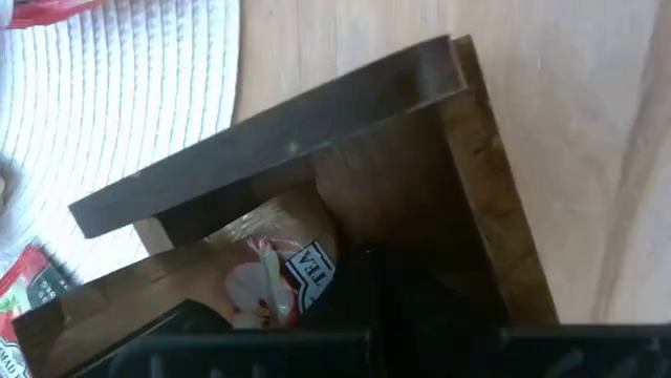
The depth of point (645, 111) is 8.4 cm.
Of the two, point (21, 46) and point (624, 72), the one nearest the camera is point (624, 72).
The distance between the lens and point (550, 43) is 8.4 cm.
